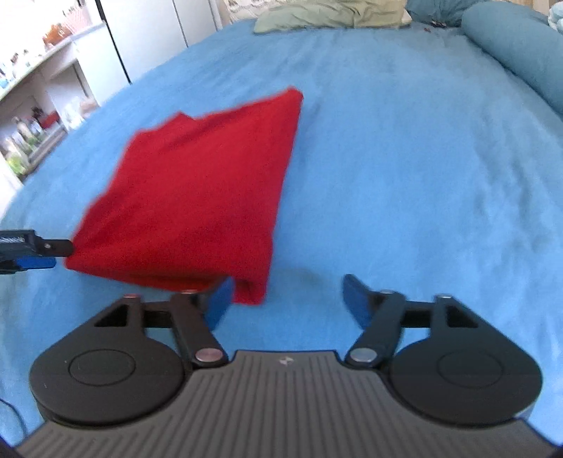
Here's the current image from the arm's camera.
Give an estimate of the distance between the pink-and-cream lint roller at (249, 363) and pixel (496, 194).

I can't see the pink-and-cream lint roller here.

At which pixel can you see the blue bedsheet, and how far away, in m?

(405, 176), 0.232 m

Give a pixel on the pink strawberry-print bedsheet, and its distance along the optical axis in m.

I can't tell, because I don't see any pink strawberry-print bedsheet.

